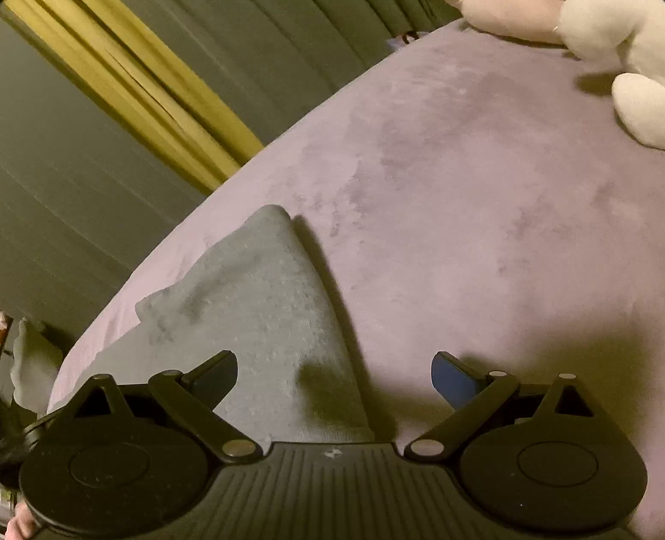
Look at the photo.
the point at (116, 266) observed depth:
1.286 m.
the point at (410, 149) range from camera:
0.303 m.
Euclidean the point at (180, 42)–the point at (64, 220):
0.897 m.
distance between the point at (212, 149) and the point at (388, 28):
0.870 m.
